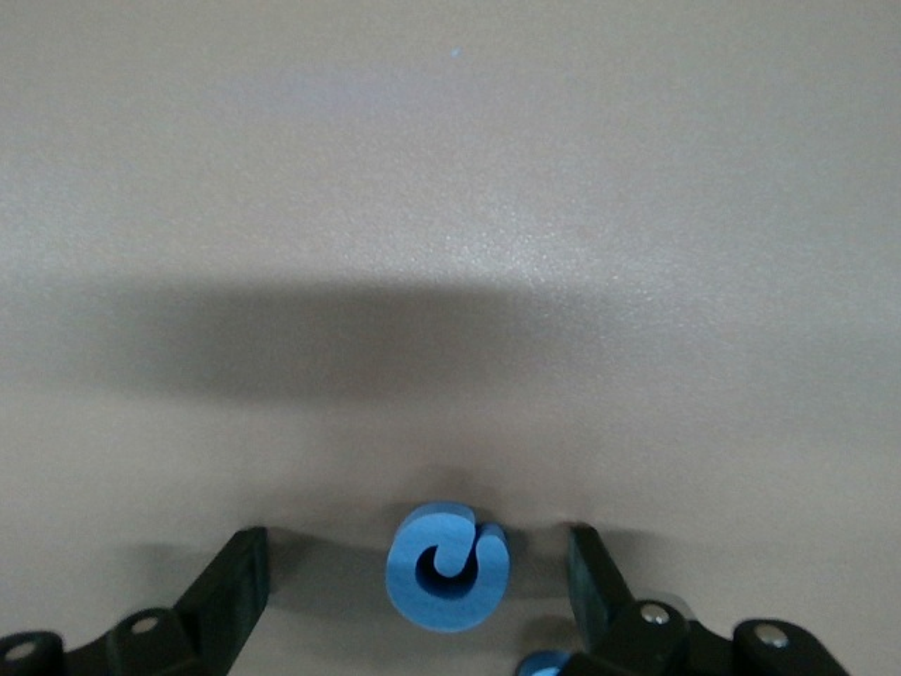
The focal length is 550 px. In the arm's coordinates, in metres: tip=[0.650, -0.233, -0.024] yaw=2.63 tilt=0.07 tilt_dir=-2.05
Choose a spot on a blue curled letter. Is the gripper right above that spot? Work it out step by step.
Blue curled letter: pixel (448, 564)
Where the gripper would land: (417, 538)
Gap right in the picture ≈ 0.009 m
Gap up in the picture ≈ 0.004 m
Picture right, in the arm's axes = (cos(yaw), sin(yaw)) = (cos(2.63), sin(2.63)) = (-0.872, 0.490)
Picture up, in the arm's axes = (-sin(yaw), cos(yaw)) = (-0.490, -0.872)
Move = gap right × picture right + gap up × picture up = 0.009 × (-0.872, 0.490) + 0.004 × (-0.490, -0.872) = (-0.010, 0.001) m
Goal = tip + move = (0.650, -0.233) + (-0.010, 0.001) = (0.640, -0.232) m
Distance to move = √((-0.010)² + 0.001²) = 0.010 m
Lined up (within 0.02 m)? 0.010 < 0.02, so yes
